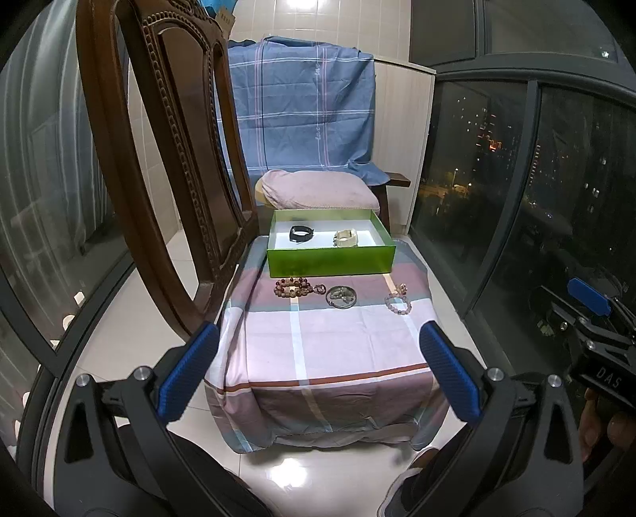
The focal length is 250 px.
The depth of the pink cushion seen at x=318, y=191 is 76.4 cm.
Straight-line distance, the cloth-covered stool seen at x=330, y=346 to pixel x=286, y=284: 17.6 cm.
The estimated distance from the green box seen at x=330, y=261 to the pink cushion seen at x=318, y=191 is 33.0 cm.
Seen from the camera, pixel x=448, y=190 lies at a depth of 115.8 cm.
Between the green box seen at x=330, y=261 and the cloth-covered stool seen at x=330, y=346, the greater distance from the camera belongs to the green box.
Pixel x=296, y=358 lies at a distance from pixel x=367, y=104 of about 124.1 cm.
